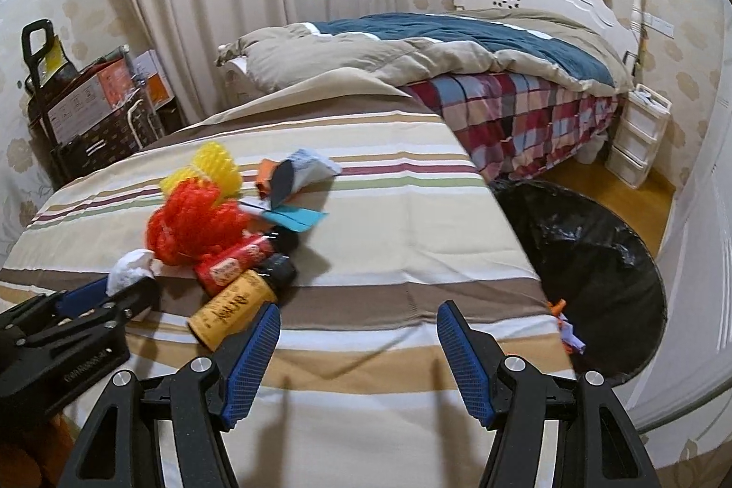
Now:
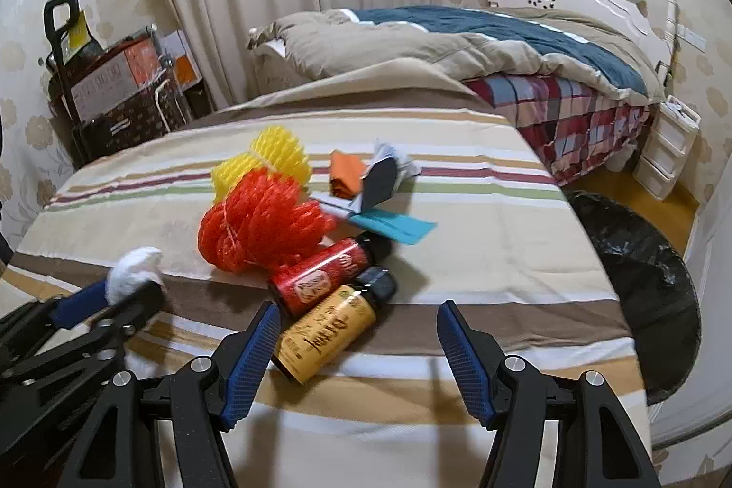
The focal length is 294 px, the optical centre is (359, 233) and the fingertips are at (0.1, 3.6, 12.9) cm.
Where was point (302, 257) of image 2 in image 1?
[222, 248]
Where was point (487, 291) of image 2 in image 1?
[383, 273]
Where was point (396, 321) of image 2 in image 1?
[298, 301]
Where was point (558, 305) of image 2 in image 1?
[460, 284]
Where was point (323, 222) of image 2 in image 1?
[234, 216]
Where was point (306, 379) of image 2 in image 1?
[215, 346]
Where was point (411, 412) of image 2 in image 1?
[304, 379]
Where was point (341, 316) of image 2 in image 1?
[243, 293]
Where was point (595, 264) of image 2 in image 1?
[508, 244]
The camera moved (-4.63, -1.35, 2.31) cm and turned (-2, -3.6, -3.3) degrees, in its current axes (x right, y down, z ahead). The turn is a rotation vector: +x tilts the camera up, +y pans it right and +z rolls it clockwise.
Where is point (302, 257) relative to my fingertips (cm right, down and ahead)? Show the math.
Match in image 1: (222, 248)
Lens distortion: too large to triangulate
Depth ≈ 15.8 cm
Right of the camera = (x − centre x) × depth / focal length = (302 − 359) × 15.8 / 294 = -3.1 cm
Down from the camera = (y − centre y) × depth / focal length = (257 − 233) × 15.8 / 294 = 1.3 cm
Offset = (right, down, depth) − fingertips = (-3.1, 1.3, 15.8) − (0.1, 3.6, 12.9) = (-3.2, -2.3, 2.9) cm
Would closing now pinch that exact spot? no
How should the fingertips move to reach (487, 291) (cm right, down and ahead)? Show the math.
Match in image 1: (383, 273)
Lens distortion: too large to triangulate
Depth ≈ 14.8 cm
Right of the camera ≈ 7.0 cm
Down from the camera ≈ 3.2 cm
Offset = (right, down, depth) − fingertips = (7.0, 3.2, 14.8) − (0.1, 3.6, 12.9) = (6.9, -0.4, 1.9) cm
Would closing now pinch that exact spot? no
